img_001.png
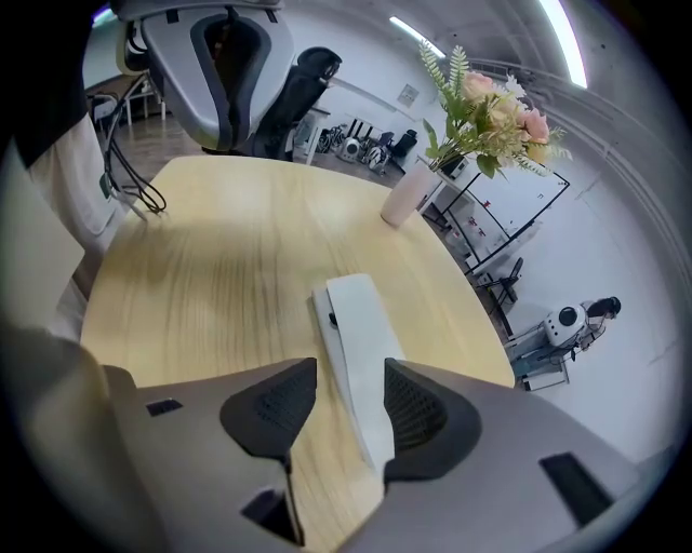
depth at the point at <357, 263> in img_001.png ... 22.3 centimeters
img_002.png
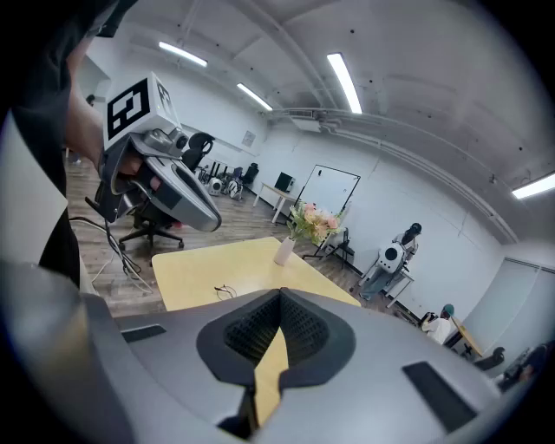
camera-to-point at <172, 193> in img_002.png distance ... 10.3 centimeters
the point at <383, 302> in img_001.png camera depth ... 20.2 centimeters
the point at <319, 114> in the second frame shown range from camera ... 291.2 centimeters
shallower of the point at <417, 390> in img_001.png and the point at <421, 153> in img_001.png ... the point at <417, 390> in img_001.png
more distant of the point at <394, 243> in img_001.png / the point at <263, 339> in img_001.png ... the point at <394, 243> in img_001.png
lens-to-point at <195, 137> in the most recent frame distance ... 77.1 centimeters
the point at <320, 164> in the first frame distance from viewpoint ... 223.6 centimeters
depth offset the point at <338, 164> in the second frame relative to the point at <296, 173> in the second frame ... -77.9 centimeters
